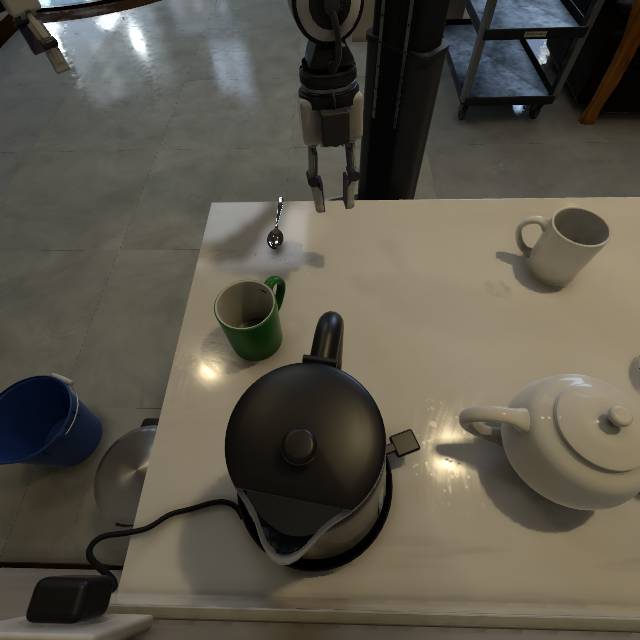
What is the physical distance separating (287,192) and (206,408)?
1.775 m

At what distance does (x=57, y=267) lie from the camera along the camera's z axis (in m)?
1.858

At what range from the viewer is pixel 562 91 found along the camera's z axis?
2.530 metres

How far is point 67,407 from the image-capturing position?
142.9 cm

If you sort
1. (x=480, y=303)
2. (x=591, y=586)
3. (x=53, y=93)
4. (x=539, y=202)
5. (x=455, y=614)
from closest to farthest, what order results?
(x=455, y=614) < (x=591, y=586) < (x=480, y=303) < (x=539, y=202) < (x=53, y=93)

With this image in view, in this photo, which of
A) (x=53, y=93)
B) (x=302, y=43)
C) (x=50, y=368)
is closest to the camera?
(x=50, y=368)

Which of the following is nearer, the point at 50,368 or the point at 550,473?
the point at 550,473

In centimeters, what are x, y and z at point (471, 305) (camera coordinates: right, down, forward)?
(23.4, -2.2, 59.0)

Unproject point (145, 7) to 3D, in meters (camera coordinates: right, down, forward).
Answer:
(-1.582, -2.833, 3.457)

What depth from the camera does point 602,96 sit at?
2.191 meters

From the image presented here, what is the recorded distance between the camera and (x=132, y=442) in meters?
1.023

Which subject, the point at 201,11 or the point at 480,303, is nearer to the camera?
the point at 480,303

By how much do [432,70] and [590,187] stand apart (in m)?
1.547

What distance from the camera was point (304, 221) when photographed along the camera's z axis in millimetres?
697

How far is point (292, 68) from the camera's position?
2.799 metres

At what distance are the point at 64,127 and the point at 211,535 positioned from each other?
297.4 cm

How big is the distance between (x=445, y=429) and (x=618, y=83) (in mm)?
2696

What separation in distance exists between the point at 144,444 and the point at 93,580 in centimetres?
84.5

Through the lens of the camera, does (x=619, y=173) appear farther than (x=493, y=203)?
Yes

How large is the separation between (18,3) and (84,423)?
1136mm

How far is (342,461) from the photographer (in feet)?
0.862

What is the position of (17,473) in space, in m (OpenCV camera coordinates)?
(-1.076, 0.546, 1.356)

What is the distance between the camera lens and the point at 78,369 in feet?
5.133
